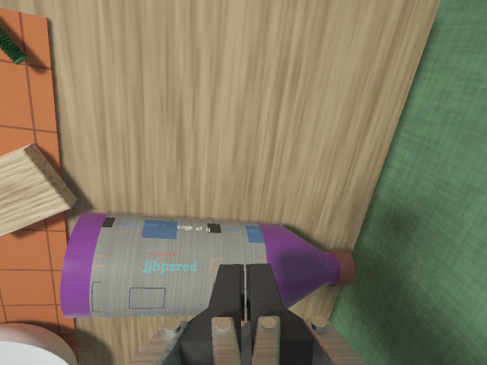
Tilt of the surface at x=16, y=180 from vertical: 90°
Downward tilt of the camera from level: 62°
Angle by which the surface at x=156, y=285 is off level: 21°
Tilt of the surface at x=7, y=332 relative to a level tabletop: 72°
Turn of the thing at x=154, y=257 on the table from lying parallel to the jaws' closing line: 12°
